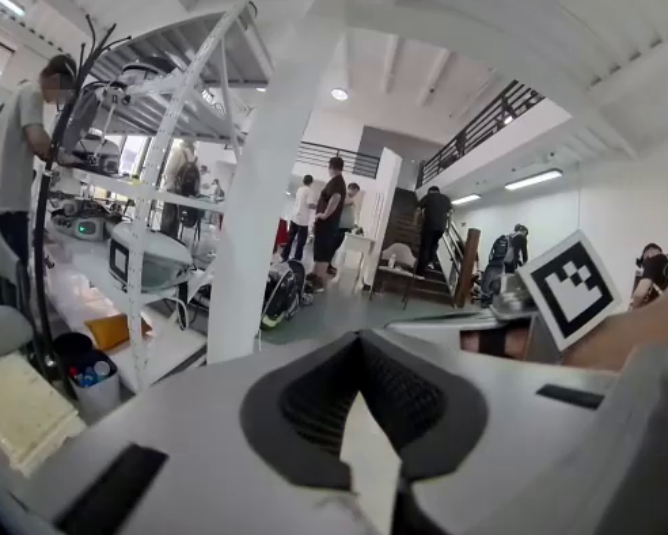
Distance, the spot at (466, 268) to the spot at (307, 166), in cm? About 498.6cm
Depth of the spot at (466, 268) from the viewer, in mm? About 2630mm
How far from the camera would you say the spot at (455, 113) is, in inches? About 187.2in
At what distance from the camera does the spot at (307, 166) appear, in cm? About 552.6cm
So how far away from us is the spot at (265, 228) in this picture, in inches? About 39.1in
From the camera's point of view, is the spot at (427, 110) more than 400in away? Nope
